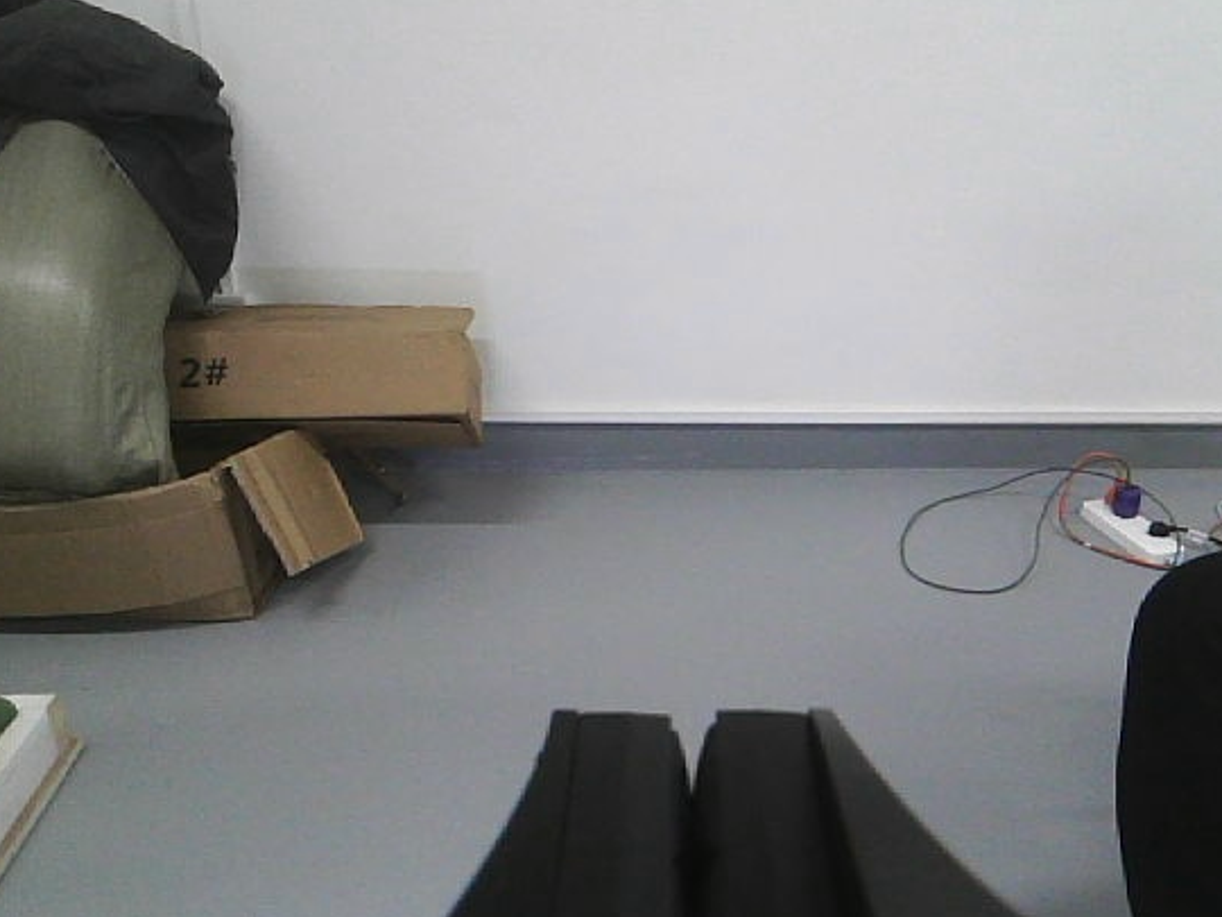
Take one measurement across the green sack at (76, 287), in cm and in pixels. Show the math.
Real span ≈ 56.3 cm
Opposite edges: (76, 127), (76, 494)
Span in pixels = 494 − 127 = 367 px
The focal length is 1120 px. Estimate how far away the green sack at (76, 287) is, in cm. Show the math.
Depth = focal length × real span ÷ span in pixels = 1120 × 56.3 ÷ 367 = 171.8 cm
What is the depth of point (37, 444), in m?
1.561
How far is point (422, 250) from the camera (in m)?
2.062
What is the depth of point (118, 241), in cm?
169.0
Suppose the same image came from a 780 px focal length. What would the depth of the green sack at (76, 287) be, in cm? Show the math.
Depth = focal length × real span ÷ span in pixels = 780 × 56.3 ÷ 367 = 119.7 cm
